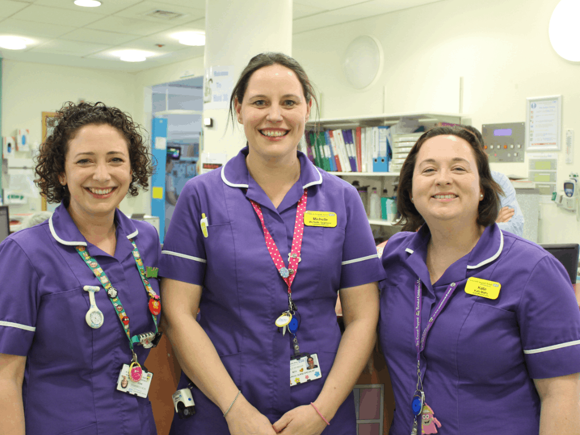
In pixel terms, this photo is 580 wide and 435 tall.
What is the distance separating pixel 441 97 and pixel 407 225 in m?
3.15

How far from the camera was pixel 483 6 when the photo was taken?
166 inches

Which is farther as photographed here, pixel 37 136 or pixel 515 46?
pixel 37 136

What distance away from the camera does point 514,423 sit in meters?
1.31

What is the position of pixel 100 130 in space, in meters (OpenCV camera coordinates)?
(-0.51, -0.24, 1.40)

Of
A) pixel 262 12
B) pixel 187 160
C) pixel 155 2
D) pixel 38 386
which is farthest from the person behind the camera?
pixel 187 160

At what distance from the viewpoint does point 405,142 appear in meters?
4.06

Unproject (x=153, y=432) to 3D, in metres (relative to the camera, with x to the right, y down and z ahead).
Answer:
(-0.39, 0.62, 1.47)

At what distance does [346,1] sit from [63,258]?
158 inches

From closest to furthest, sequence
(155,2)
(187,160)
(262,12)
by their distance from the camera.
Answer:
(262,12) < (155,2) < (187,160)

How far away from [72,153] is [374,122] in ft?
11.3

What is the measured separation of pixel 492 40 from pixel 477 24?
21 cm

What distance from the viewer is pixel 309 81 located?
1.60 m

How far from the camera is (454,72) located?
4.47 meters

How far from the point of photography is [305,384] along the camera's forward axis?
145 centimetres

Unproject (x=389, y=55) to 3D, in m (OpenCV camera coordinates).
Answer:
(0.95, -1.56, 5.00)

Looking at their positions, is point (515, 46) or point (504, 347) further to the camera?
point (515, 46)

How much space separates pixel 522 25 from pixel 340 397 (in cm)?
360

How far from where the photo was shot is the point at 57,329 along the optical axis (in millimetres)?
1272

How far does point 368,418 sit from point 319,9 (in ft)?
13.3

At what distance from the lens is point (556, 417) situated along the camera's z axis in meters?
1.26

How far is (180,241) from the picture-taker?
1468mm
